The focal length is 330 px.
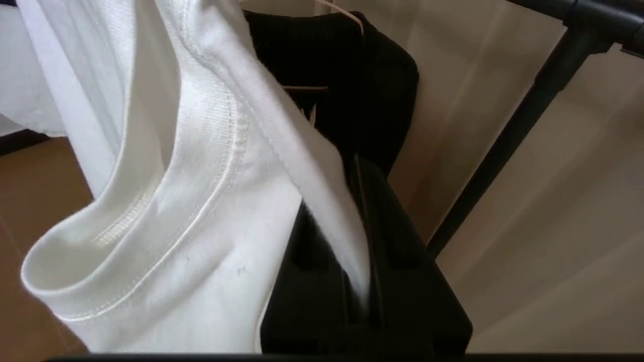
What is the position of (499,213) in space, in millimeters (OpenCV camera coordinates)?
(347, 61, 631)

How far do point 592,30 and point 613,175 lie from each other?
0.358 meters

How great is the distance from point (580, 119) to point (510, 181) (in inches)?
6.00

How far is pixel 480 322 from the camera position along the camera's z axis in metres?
0.801

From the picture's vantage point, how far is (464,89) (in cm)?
56.6

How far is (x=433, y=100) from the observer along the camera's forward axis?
623 mm

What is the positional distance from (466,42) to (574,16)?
0.333 m

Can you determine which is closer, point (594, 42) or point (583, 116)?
point (594, 42)

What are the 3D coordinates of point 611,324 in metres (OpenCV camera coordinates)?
(0.503, 0.246, 0.560)

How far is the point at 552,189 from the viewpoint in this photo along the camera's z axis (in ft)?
1.758

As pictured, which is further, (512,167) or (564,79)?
(512,167)

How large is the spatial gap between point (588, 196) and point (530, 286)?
0.768 ft

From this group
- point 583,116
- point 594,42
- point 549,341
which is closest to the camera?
point 594,42

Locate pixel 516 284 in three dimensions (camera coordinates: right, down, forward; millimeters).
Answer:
(404, 210, 669)

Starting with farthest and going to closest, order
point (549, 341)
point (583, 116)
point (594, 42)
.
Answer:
point (549, 341)
point (583, 116)
point (594, 42)

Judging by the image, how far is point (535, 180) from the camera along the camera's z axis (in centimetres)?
55.0

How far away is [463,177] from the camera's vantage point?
25.52 inches

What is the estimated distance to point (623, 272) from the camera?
0.508 metres

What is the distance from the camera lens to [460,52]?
0.539 metres

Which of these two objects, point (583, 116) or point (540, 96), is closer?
point (540, 96)

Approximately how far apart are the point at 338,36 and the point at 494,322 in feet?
2.373

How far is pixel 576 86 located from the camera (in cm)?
45.0

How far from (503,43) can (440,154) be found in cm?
24.0
